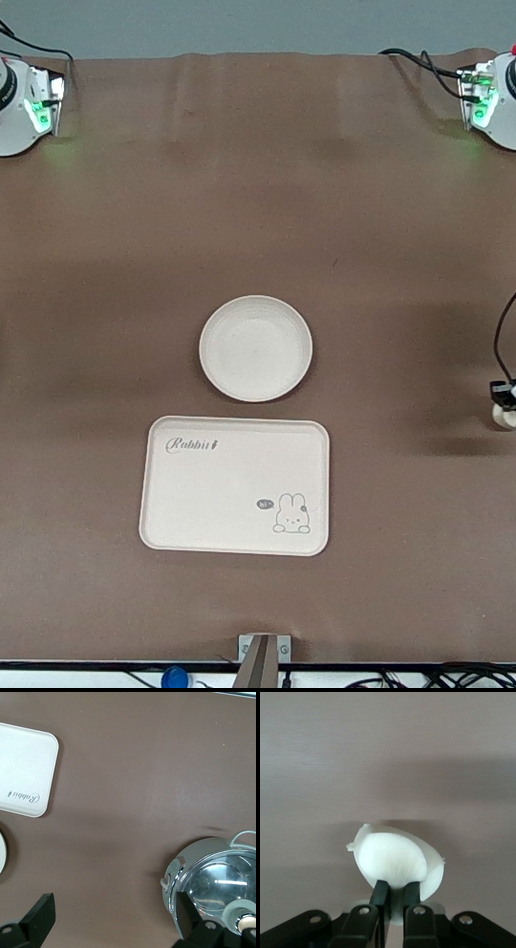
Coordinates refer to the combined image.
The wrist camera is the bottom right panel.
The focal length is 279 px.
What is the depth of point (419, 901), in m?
0.13
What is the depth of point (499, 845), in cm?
19.2
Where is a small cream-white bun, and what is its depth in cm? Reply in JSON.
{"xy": [395, 861], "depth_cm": 14.7}
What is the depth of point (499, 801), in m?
0.19
